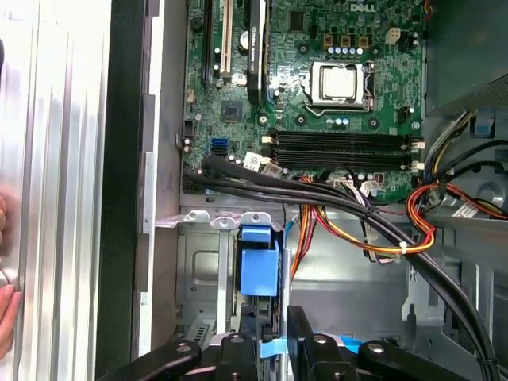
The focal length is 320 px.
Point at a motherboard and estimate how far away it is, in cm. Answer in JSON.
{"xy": [302, 86], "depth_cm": 32.3}
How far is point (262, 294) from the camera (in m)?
0.179
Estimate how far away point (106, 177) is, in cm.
16.4
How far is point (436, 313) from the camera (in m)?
0.275
